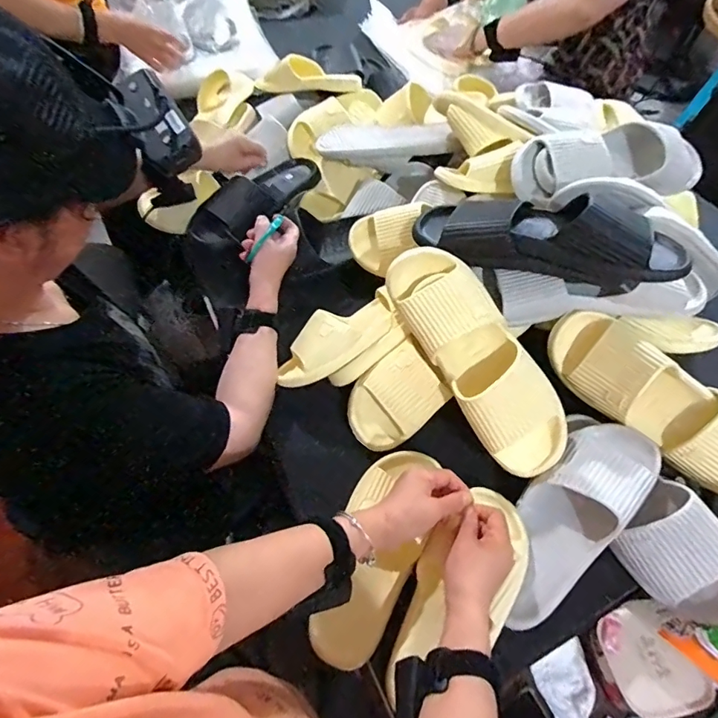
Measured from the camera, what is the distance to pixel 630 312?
612 millimetres

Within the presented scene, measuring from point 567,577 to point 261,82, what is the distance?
3.513 feet

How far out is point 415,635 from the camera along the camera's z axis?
20.04 inches

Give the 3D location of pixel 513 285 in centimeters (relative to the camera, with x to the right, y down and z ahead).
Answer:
(20.0, -9.4, 60.5)

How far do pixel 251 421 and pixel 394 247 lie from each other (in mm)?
319

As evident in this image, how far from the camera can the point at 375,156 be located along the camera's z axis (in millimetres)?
838

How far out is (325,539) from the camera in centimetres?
43.1

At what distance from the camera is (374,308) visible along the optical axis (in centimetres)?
69.6

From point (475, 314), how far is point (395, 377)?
13.1cm

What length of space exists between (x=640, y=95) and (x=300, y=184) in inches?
45.48

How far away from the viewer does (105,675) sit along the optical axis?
0.25 meters

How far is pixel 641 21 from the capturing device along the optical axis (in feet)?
3.83

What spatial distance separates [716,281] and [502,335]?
1.350 ft

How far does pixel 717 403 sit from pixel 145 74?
0.71m

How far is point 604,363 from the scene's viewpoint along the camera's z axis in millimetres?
592

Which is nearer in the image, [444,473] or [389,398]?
[444,473]

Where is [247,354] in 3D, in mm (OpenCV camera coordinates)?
(-152, -7, 641)

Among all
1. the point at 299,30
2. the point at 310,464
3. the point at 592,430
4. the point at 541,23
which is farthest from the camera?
the point at 299,30

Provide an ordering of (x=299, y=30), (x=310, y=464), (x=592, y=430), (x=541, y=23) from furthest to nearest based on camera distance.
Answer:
(x=299, y=30)
(x=541, y=23)
(x=310, y=464)
(x=592, y=430)

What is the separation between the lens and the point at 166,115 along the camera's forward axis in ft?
1.38

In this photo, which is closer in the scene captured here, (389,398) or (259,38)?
(389,398)

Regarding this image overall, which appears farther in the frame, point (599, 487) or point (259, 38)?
point (259, 38)

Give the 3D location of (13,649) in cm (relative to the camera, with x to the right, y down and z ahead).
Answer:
(-16.6, 13.9, 22.5)
